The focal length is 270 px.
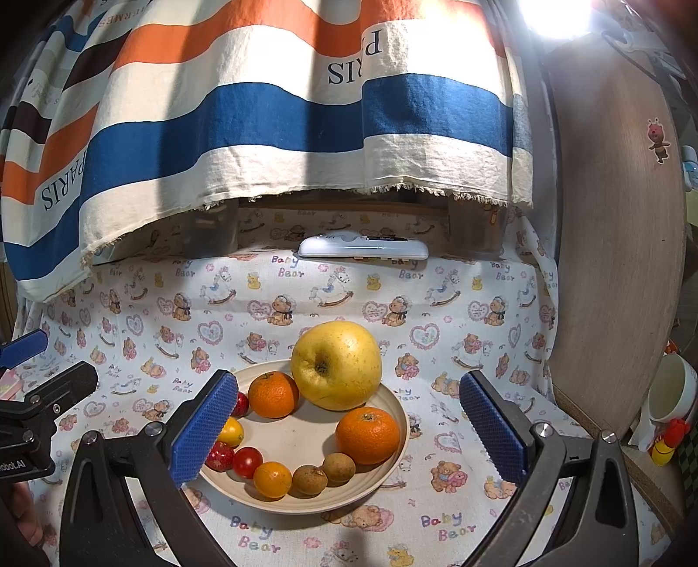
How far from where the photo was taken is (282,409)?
224 mm

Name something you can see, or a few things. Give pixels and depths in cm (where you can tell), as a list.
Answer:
- wooden panel (611, 261)
- cream plate (305, 443): 20.4 cm
- white remote (363, 251): 27.7 cm
- white mug (672, 392)
- big yellow apple (336, 365): 21.5 cm

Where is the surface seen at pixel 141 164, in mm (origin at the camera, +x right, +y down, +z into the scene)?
(-207, -129, 183)

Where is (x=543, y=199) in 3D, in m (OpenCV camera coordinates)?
(0.287, -0.140, 0.301)

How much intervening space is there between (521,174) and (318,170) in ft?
0.739

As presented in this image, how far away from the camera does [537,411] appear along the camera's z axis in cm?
25.6

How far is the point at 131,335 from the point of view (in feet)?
0.956

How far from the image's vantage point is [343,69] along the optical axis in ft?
0.839

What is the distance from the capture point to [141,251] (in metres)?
0.333

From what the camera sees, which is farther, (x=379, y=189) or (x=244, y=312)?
(x=244, y=312)

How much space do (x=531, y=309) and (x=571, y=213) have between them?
0.484 feet

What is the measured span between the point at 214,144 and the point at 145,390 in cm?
28.9

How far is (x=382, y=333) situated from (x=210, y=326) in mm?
210

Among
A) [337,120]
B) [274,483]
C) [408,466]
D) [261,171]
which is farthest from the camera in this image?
[337,120]

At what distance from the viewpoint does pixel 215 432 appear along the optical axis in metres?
0.080

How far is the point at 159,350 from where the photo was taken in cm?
29.7

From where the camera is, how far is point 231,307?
0.954ft

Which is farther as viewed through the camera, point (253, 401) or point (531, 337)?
point (531, 337)
